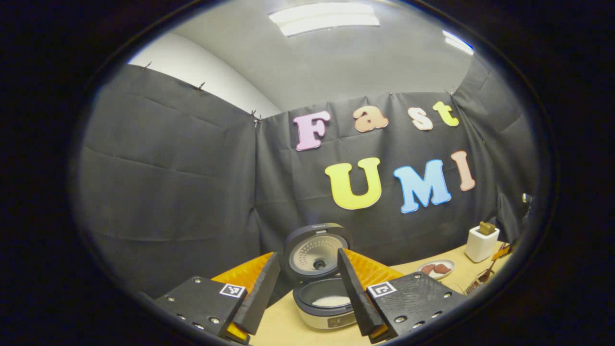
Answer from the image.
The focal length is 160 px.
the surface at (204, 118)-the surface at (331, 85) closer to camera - The surface at (204, 118).
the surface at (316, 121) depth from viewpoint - 1162 mm.
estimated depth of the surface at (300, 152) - 1098 mm.
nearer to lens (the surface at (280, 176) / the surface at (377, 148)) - The surface at (377, 148).
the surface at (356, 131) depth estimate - 1027 mm.
